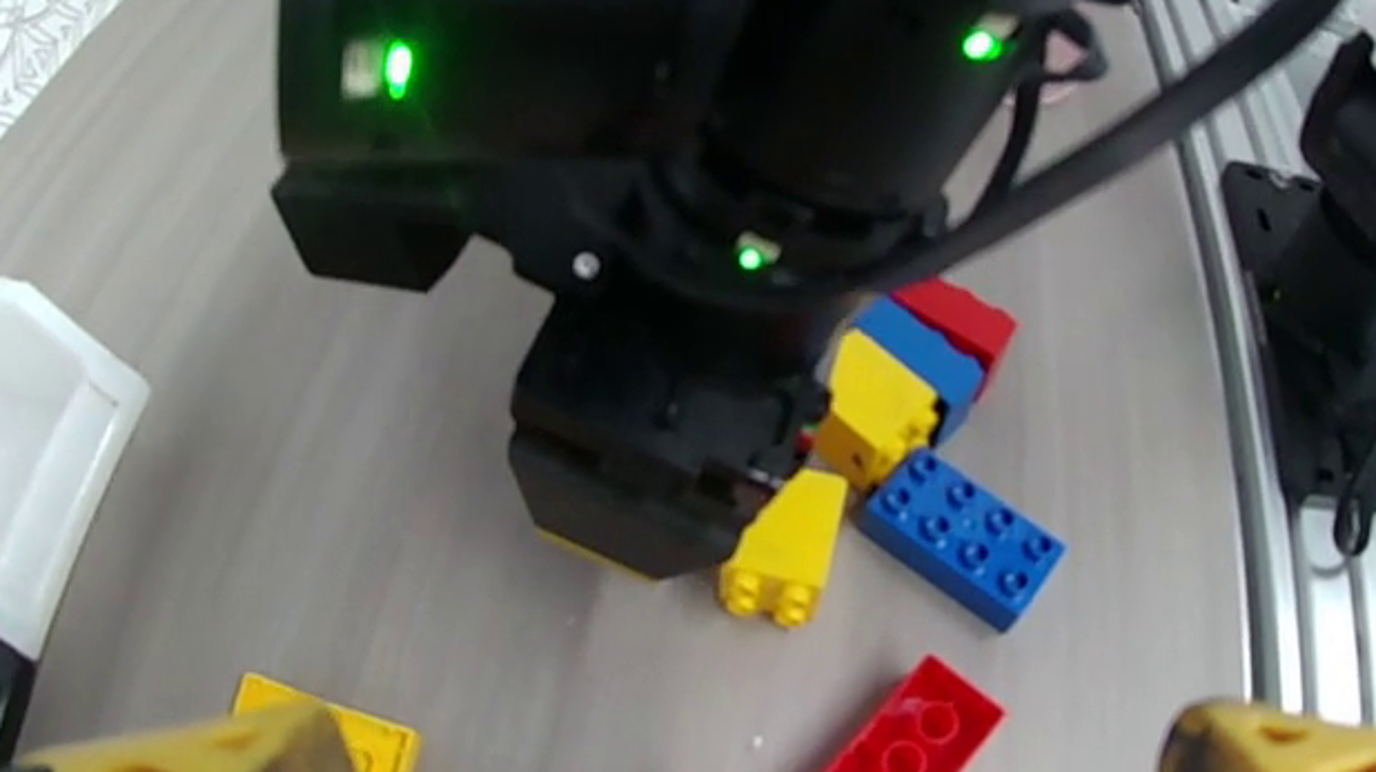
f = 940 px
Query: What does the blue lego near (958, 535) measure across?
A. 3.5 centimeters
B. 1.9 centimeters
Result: A. 3.5 centimeters
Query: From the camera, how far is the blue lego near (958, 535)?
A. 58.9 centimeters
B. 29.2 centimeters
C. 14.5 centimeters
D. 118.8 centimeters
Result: B. 29.2 centimeters
